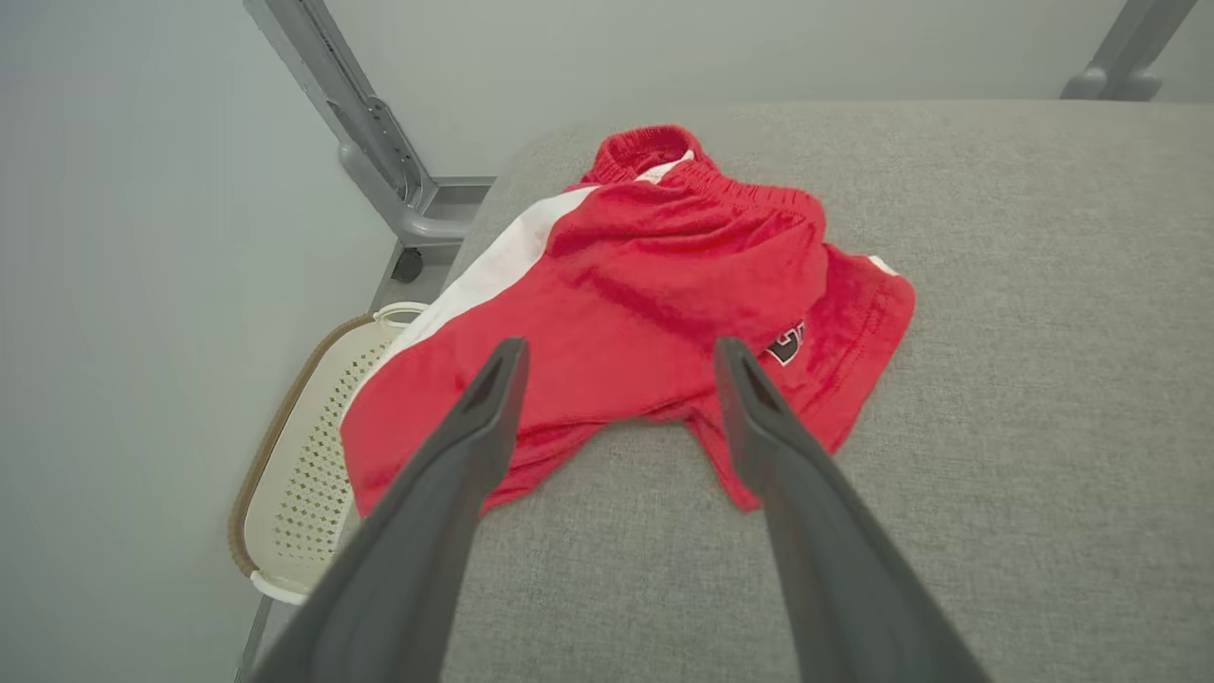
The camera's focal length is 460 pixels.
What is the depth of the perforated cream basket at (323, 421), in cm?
49.4
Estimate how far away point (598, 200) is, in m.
0.245
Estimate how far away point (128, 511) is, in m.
0.365
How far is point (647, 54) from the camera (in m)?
0.599
